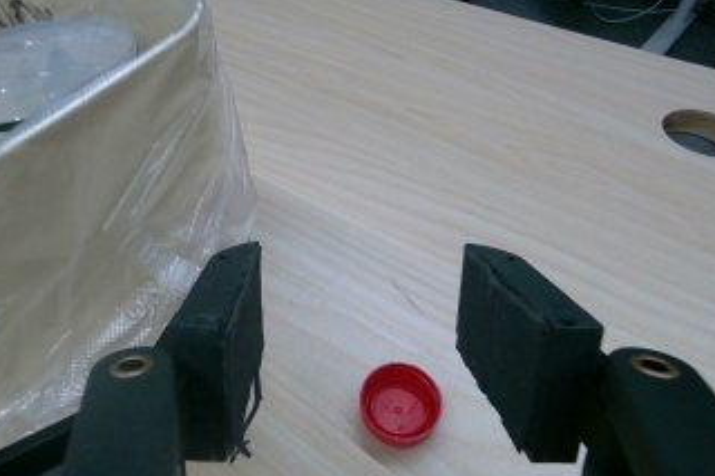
**Question:** To grasp the small red bottle cap, what opening width is needed? In cm, please. No need to be exact. Say it as you would aloud.
**Answer:** Three centimetres

**Question:** Estimate depth: the small red bottle cap. In cm, please. No need to be exact. Say it as you would aloud.
**Answer:** Twenty-one centimetres

